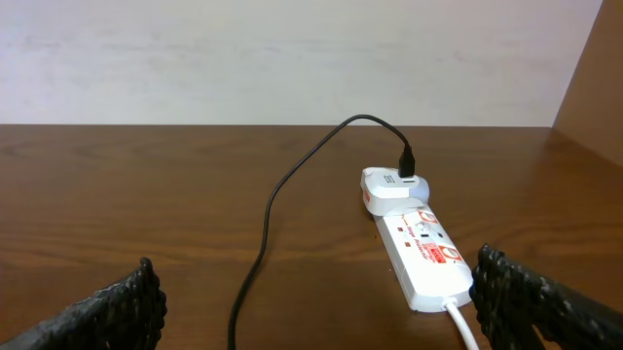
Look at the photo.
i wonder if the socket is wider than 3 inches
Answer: no
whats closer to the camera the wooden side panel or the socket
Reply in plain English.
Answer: The closer one is the socket.
